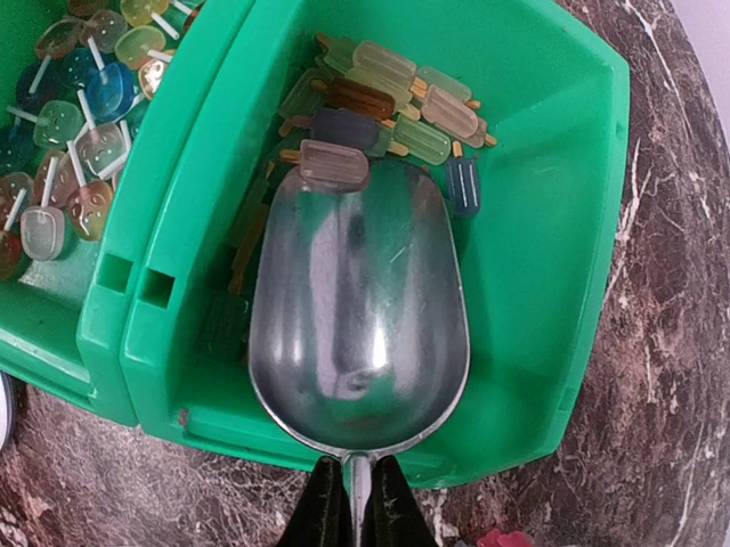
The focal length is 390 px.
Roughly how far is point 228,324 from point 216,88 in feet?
0.315

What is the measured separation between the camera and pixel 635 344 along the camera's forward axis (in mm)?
203

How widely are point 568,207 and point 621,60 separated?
0.200 feet

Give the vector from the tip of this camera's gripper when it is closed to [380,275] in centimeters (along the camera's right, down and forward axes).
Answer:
(0.7, -5.2, 1.8)

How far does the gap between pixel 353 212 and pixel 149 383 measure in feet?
0.255

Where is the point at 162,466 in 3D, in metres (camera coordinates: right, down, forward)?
(-0.088, 0.088, 0.150)

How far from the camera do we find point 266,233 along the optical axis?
0.376 feet

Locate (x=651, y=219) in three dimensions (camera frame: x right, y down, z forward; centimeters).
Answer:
(20.0, -3.7, 20.9)

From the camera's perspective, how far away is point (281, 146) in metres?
0.147

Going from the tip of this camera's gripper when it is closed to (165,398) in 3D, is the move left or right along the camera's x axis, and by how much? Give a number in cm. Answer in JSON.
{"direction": "left", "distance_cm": 4.7}

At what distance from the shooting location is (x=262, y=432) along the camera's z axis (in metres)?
0.113

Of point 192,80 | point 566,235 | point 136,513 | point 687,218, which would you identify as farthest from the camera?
point 687,218

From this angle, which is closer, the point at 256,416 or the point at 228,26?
the point at 228,26

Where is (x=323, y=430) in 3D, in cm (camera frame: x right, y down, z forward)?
(-0.7, 3.7, 8.7)

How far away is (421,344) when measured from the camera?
102 mm

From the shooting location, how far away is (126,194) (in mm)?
68

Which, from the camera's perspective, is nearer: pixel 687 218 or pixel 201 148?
pixel 201 148

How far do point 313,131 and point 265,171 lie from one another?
0.024 metres

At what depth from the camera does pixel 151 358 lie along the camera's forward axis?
0.072 metres

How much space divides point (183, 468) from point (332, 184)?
0.140m

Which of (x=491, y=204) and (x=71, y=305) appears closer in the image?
(x=71, y=305)

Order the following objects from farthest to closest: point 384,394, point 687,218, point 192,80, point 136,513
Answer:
1. point 687,218
2. point 136,513
3. point 384,394
4. point 192,80

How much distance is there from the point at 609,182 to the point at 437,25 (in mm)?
79

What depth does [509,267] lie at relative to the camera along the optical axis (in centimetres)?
14.2

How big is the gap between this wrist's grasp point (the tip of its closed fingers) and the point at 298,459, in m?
0.037

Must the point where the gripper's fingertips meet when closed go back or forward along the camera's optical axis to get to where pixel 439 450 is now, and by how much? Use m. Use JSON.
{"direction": "forward", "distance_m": 0.039}

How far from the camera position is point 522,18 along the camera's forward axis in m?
0.099
